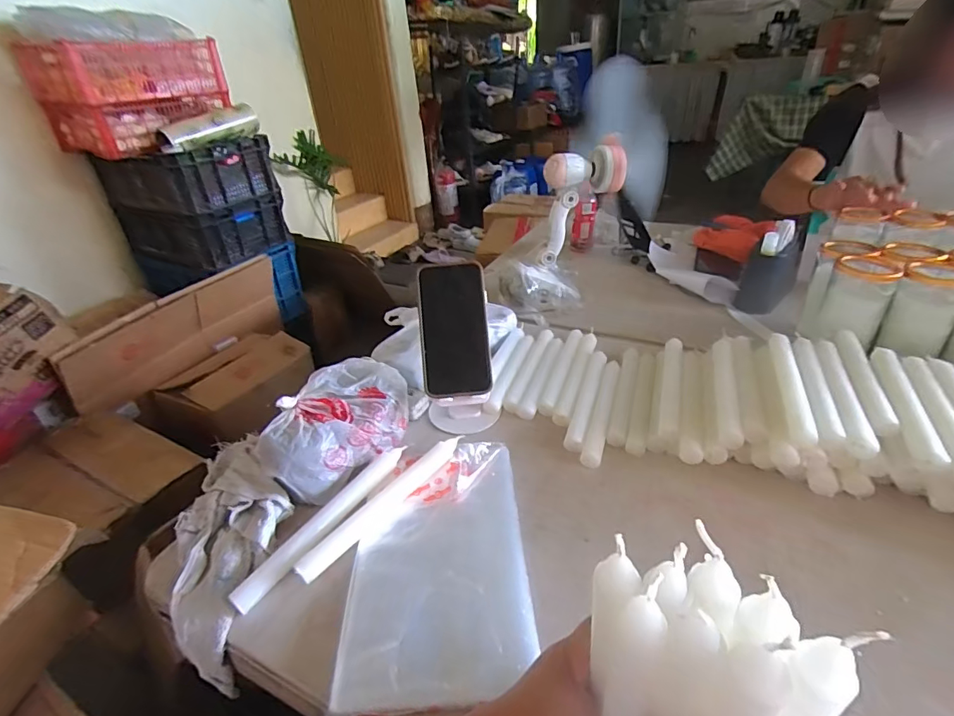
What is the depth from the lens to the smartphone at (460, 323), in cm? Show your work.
Edge pixels: (450, 264), (459, 401)
True span across the line of sight ≈ 16.2 cm
Span in pixels = √((459 − 450)² + (401 − 264)²) = 137 px
Focal length ≈ 480 px
Depth = focal length × true span ÷ span in pixels = 480 × 16.2 ÷ 137 = 56.8 cm
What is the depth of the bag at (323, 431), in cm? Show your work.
Edge pixels: (271, 475), (400, 374)
True span across the line of sight ≈ 19.0 cm
Span in pixels = √((400 − 271)² + (475 − 374)²) = 164 px
Depth = focal length × true span ÷ span in pixels = 480 × 19.0 ÷ 164 = 55.6 cm
